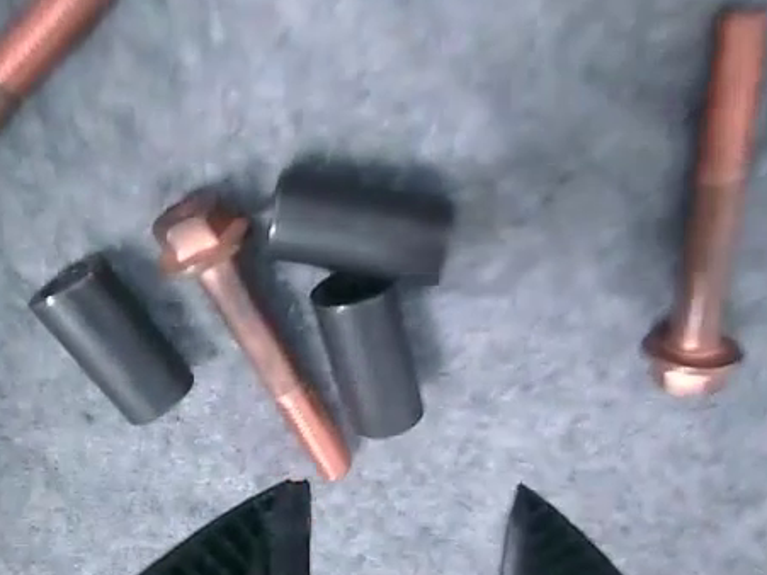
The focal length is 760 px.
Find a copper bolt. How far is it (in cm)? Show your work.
Position in the image: (691, 354)
Edge pixels: (689, 394), (720, 16)
Apparent size = sqrt((720 - 689)^2 + (394 - 16)^2) = 379 px
True size: about 7.3 cm
Distance from the camera = focal length * true size / apparent size = 760 * 7.3 / 379 = 14.6 cm
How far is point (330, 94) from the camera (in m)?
0.146
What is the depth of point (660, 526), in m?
0.205
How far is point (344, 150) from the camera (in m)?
0.152
